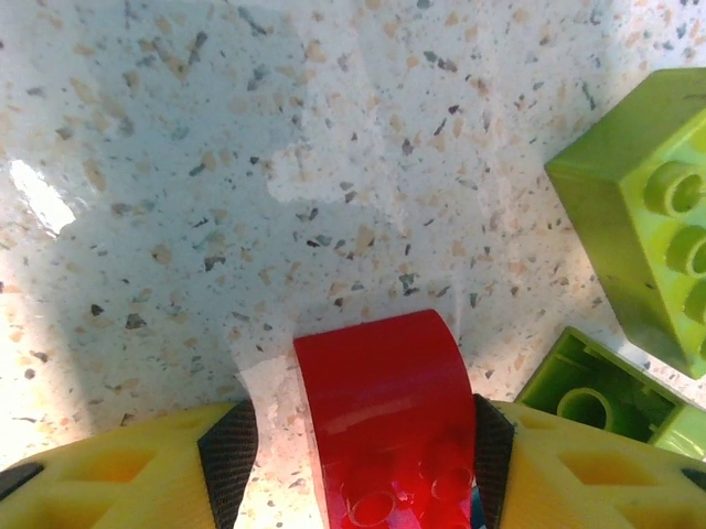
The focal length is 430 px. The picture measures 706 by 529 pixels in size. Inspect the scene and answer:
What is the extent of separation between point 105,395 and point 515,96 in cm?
9.6

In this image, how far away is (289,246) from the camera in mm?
80

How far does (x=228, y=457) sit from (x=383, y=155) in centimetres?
6.4

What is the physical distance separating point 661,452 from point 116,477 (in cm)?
8.6

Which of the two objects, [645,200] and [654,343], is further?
[654,343]

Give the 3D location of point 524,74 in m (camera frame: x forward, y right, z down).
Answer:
(0.081, 0.033, -0.036)

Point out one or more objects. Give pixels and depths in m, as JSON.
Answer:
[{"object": "tabletop", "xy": [331, 165], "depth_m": 0.077}, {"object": "red lego", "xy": [381, 424], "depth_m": 0.078}]

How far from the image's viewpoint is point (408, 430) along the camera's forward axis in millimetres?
80

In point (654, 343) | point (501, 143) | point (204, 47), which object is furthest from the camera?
point (654, 343)

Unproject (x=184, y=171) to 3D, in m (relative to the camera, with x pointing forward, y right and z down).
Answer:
(0.070, -0.027, -0.015)

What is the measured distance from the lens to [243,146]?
0.233ft

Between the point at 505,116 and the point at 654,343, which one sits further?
the point at 654,343

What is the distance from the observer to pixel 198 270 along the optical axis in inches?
3.00

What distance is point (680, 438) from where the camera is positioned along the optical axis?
3.29 inches

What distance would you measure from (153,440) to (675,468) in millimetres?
79

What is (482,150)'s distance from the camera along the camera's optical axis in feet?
0.277

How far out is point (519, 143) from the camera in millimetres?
86

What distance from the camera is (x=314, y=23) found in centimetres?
6.8
